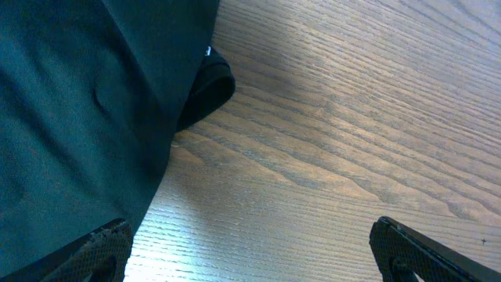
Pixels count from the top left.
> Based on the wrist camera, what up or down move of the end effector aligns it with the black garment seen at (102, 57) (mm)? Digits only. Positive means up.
+50
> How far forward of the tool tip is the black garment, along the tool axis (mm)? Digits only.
93
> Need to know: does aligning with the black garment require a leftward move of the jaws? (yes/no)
yes
